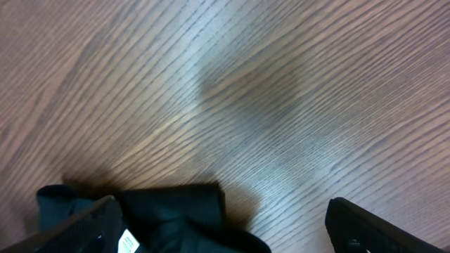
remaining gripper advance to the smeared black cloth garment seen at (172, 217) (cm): 14.8
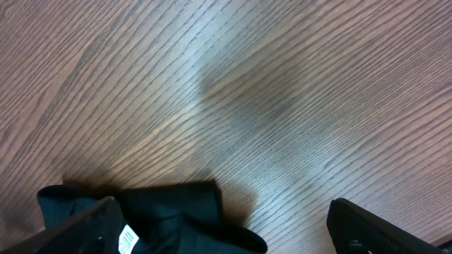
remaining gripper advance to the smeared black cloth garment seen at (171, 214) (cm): 15.6
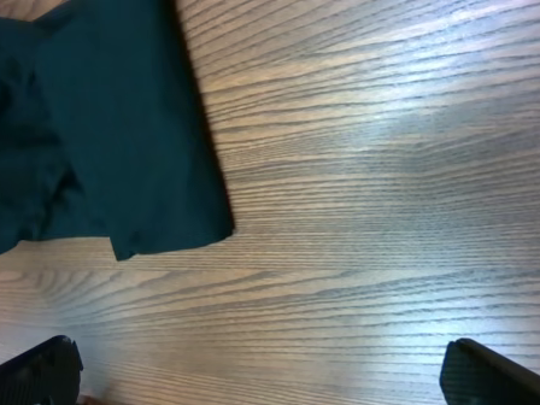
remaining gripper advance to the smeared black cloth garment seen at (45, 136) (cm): 31.8
